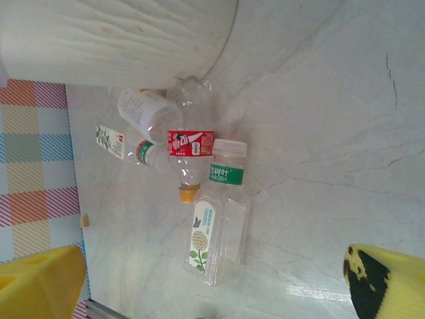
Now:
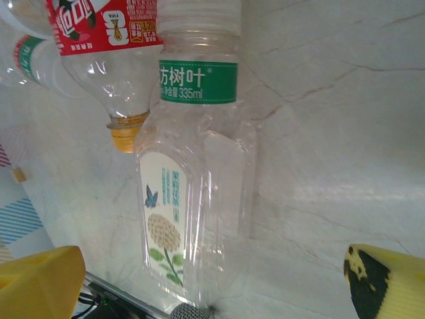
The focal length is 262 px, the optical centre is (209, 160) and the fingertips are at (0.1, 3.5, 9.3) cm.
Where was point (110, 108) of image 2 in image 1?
[182, 180]
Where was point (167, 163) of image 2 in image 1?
[208, 205]
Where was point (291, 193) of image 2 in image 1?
[266, 234]
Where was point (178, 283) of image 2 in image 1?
[202, 270]
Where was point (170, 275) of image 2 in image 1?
[199, 265]
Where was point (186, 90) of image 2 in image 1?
[220, 177]
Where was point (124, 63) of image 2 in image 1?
[195, 161]
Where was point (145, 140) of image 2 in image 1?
[200, 195]
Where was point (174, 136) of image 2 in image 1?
[213, 195]
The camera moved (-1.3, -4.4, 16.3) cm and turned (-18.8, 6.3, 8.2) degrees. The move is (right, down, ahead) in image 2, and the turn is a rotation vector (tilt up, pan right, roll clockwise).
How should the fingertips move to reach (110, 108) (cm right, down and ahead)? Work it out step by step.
In image 1: (182, 180)
Lens distortion: small
Corrected for the turn = (182, 180) rotated by (18.8, -6.3, -8.2) degrees = (148, 98)
Parallax in x = 148 - 110 = 38 px
Pixels from centre = 148 - 209 = -61 px
Depth = (focal length * move right - pixels from centre * move ahead) / parallax = (262 * (-1.3) - (-61) * 16.3) / 38 = (-340.6 - (-994.3)) / 38 = 653.7 / 38 = 17.2 cm
Right of the camera = (x - centre x) * depth / focal length = (110 - 209) * 17.2 / 262 = -6.5 cm
Down from the camera = (y - centre y) * depth / focal length = (108 - 160) * 17.2 / 262 = -3.4 cm
From the fingertips = (right, down, depth) - fingertips = (-6.5, -3.4, 17.2) - (0.1, 3.5, 9.3) = (-6.6, -6.9, 7.9) cm
Between the fingers? no
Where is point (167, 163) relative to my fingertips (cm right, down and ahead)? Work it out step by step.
In image 1: (208, 205)
Lens distortion: small
Corrected for the turn = (208, 205) rotated by (18.8, -6.3, -8.2) degrees = (179, 120)
Parallax in y = 120 - 163 = -43 px
Pixels from centre = 120 - 160 = -40 px
Depth = (focal length * move down - pixels from centre * move ahead) / parallax = (262 * (-4.4) - (-40) * 16.3) / (-43) = (-1152.8 - (-652)) / (-43) = -500.8 / (-43) = 11.6 cm
Right of the camera = (x - centre x) * depth / focal length = (167 - 209) * 11.6 / 262 = -1.9 cm
Down from the camera = (y - centre y) * depth / focal length = (163 - 160) * 11.6 / 262 = 0.1 cm
From the fingertips = (right, down, depth) - fingertips = (-1.9, 0.1, 11.6) - (0.1, 3.5, 9.3) = (-2.0, -3.4, 2.3) cm
Between the fingers? no
